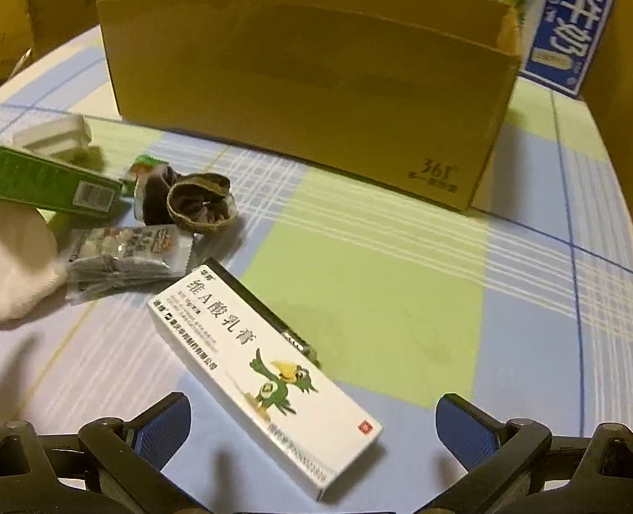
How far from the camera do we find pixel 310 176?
32.6 cm

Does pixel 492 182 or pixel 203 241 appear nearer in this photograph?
pixel 203 241

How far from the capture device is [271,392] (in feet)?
0.573

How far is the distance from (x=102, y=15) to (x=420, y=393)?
384mm

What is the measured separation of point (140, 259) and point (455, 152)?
0.215 metres

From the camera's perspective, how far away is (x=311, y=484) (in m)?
0.154

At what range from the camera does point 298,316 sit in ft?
0.779

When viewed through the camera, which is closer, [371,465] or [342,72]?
[371,465]

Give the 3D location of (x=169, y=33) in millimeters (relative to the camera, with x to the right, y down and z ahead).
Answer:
(-114, -179, 282)

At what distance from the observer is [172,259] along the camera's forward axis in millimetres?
227

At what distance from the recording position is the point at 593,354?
0.757ft

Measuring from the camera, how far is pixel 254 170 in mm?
327

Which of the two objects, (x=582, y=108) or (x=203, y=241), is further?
(x=582, y=108)

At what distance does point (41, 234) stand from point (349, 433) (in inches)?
8.48

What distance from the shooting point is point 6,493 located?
4.8 centimetres

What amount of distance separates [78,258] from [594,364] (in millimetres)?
333

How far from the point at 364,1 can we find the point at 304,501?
0.465 meters

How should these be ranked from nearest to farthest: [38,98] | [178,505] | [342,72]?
[178,505], [342,72], [38,98]

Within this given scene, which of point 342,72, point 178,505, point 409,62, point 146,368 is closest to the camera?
point 178,505

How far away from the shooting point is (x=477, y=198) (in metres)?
0.325

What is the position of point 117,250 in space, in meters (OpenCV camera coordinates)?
(-0.117, -0.006, 0.228)

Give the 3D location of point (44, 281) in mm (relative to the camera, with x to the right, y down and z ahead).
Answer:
(-164, 11, 215)

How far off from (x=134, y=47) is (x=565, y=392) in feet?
1.355
